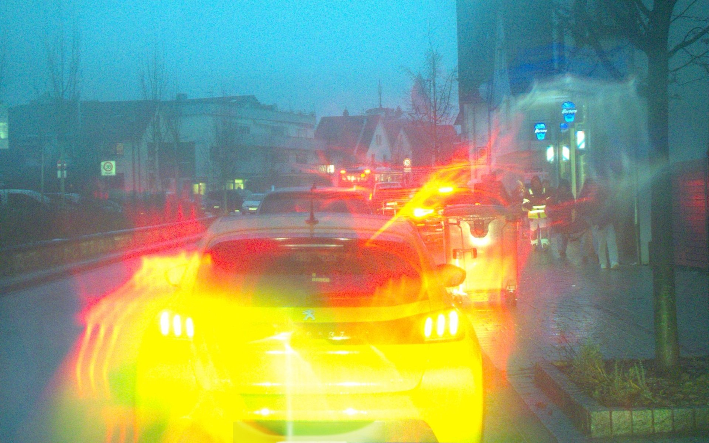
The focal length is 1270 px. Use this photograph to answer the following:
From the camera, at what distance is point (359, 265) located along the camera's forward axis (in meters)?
5.99

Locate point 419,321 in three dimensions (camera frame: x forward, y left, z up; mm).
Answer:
(5795, -309, -476)

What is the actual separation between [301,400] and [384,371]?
0.39 metres

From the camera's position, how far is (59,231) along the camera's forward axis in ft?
88.4

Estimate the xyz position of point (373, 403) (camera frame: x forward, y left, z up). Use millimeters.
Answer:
(5690, -94, -832)

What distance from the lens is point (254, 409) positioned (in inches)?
223

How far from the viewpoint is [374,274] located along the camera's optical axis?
5733mm

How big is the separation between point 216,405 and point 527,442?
2986mm

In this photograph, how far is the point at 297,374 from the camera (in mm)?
5675

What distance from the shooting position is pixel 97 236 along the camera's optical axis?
28311 mm

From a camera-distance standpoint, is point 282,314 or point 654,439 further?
point 654,439

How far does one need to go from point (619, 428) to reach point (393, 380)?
8.34 feet

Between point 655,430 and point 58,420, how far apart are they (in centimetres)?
407

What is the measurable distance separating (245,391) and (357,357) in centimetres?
53

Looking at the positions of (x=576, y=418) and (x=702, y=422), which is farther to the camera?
(x=576, y=418)

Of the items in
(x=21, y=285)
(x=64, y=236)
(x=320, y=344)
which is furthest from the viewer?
(x=64, y=236)

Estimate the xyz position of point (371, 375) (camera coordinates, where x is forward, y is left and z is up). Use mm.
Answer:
(5692, -88, -707)

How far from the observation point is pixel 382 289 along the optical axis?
19.3 feet

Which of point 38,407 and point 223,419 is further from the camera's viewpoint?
point 38,407

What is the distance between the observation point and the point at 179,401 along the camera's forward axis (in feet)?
18.8

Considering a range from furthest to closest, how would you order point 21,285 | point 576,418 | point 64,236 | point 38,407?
point 64,236, point 21,285, point 38,407, point 576,418

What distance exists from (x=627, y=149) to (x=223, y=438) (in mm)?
23473

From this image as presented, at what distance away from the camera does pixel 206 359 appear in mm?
5729
